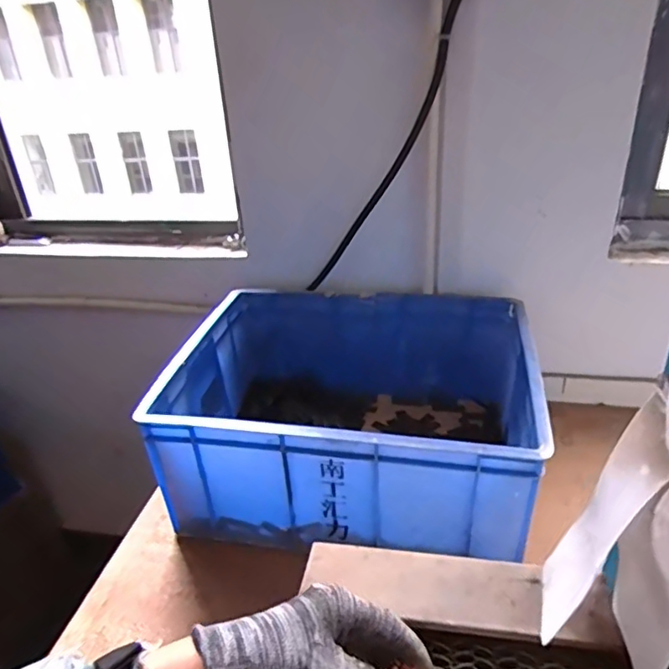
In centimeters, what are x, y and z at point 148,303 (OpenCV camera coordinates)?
(-38.5, -6.5, 114.2)

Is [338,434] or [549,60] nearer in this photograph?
[338,434]

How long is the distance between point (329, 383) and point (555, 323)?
1.461 feet

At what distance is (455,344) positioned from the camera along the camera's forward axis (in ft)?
3.393

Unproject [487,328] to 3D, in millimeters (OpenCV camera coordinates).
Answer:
(277, -11, 998)

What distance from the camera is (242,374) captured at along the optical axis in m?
1.111

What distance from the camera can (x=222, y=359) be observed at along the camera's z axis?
39.22 inches

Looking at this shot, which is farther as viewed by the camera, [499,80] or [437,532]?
[499,80]

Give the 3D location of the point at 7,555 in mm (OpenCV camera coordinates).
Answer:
(-846, 571, 1425)

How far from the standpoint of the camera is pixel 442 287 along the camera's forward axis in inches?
40.76

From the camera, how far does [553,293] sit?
1018mm

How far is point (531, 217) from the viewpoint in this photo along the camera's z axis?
98.1 cm

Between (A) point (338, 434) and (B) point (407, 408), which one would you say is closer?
(A) point (338, 434)

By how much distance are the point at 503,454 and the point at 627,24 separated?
662 millimetres

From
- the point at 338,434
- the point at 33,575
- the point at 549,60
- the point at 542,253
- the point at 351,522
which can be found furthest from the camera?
the point at 33,575

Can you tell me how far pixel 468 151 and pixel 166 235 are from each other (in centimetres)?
63.4

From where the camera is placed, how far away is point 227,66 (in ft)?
3.650

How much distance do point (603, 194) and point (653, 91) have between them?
0.554 feet

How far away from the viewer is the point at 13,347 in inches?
47.82

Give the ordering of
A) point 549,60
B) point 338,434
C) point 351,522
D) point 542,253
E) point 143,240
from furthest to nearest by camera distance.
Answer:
point 143,240, point 542,253, point 549,60, point 351,522, point 338,434

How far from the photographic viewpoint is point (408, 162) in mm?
912

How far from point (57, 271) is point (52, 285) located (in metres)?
0.039

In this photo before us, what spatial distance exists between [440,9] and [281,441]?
668 mm
